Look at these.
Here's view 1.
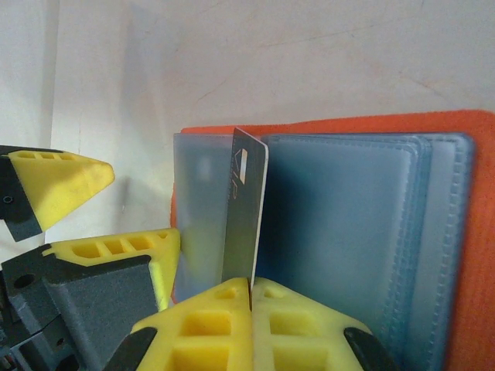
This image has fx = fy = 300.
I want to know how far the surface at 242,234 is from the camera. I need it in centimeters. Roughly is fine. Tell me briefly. Somewhere near 10 cm.
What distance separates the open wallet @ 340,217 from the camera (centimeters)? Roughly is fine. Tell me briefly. Somewhere near 8 cm.
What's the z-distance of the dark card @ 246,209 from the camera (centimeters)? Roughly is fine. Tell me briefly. 10 cm or so.
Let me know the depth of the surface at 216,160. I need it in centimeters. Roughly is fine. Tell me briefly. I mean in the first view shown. 13 cm or so.
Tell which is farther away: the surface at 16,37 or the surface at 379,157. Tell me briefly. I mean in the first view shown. It would be the surface at 16,37.
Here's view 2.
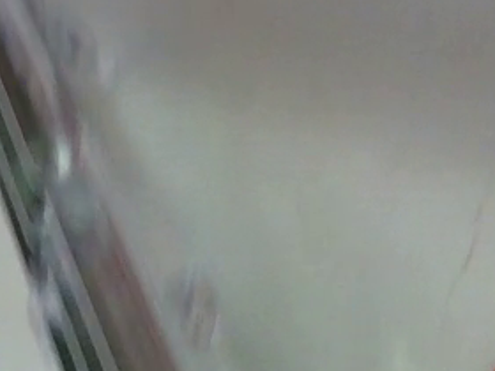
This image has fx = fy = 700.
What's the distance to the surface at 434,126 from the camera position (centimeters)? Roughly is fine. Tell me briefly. It's about 25 cm away.
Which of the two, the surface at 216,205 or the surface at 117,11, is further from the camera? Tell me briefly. The more distant is the surface at 117,11.
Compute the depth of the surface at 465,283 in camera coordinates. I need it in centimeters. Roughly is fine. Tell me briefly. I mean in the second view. The camera is 23 cm from the surface at 465,283.
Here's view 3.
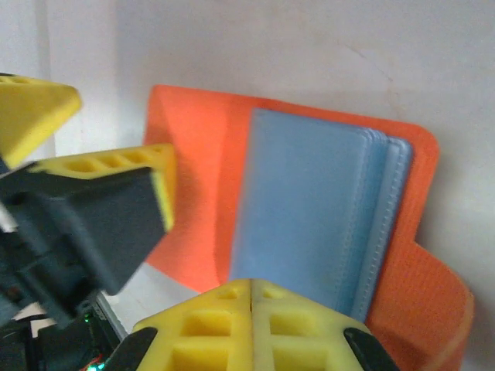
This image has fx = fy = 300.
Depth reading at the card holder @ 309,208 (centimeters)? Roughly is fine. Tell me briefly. 11 cm, roughly.
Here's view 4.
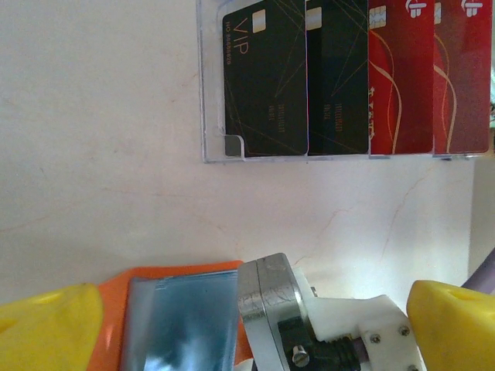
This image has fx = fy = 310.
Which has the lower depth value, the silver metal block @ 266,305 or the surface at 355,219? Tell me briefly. the silver metal block @ 266,305
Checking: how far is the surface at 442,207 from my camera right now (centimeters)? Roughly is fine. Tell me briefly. Depth: 44 cm.
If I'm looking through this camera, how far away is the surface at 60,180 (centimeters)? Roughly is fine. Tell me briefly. 13 cm.
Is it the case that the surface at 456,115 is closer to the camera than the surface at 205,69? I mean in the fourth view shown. yes
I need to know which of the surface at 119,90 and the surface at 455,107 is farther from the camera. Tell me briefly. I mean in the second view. Farther: the surface at 119,90
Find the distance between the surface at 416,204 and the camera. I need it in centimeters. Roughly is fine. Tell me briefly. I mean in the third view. Depth: 9 cm.
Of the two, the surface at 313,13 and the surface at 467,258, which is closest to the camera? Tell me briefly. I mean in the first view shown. The surface at 467,258.
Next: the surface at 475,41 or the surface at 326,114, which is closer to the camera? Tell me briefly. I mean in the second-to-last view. Closer: the surface at 475,41
